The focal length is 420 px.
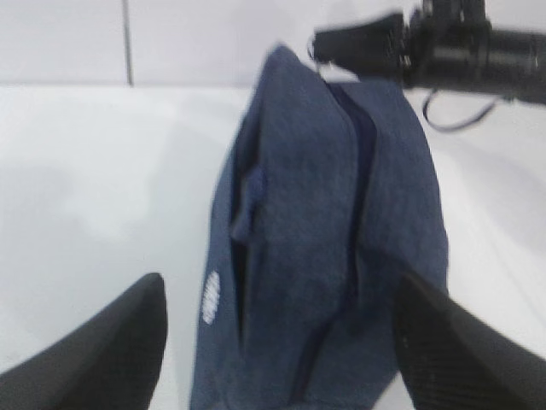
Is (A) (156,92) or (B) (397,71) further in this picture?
(A) (156,92)

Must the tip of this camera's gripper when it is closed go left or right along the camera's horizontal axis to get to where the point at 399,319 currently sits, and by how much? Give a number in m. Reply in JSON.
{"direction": "right", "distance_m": 0.032}

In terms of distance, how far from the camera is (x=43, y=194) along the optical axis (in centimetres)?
38.6

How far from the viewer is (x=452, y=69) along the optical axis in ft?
1.087

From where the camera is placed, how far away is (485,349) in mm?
79

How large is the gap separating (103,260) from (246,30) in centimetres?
31.3

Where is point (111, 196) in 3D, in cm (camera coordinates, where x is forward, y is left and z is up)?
(39.9, 15.3, -0.5)

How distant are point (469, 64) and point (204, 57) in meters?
0.308

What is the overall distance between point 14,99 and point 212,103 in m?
0.212

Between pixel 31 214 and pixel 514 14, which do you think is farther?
pixel 514 14

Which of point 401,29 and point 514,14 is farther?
point 514,14

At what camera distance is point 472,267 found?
1.433 feet

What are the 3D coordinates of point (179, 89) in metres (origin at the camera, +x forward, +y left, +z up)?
(0.522, 0.116, 0.126)

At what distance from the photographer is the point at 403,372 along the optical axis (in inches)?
4.41

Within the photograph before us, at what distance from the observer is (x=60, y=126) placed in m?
0.441

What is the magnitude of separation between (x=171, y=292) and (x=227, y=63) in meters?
0.307

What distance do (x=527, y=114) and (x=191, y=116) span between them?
52.3cm

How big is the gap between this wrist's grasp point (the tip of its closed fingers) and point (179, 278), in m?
0.257

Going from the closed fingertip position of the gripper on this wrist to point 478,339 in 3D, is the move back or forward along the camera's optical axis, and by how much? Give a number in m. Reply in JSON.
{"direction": "back", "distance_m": 0.038}

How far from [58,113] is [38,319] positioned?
23.1 cm

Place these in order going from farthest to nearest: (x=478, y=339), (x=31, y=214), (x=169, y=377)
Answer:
(x=31, y=214) → (x=169, y=377) → (x=478, y=339)

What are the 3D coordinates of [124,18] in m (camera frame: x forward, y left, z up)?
(0.450, 0.157, 0.184)

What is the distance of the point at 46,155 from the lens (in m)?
0.414

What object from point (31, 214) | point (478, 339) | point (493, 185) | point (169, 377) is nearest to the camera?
point (478, 339)

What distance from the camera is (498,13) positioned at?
24.05 inches

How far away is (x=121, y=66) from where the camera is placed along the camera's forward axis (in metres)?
0.491

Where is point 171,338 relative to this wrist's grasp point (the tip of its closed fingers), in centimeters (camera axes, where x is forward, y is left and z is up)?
(20.7, 8.2, -8.3)
